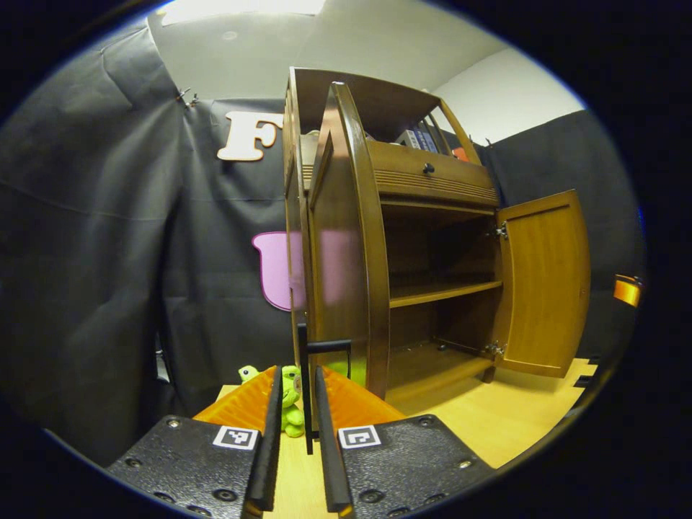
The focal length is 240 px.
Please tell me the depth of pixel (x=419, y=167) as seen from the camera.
0.459 m.
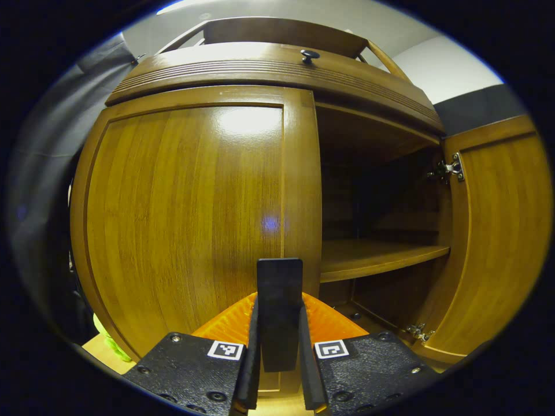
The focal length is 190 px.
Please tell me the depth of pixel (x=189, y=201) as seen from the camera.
0.131 m.
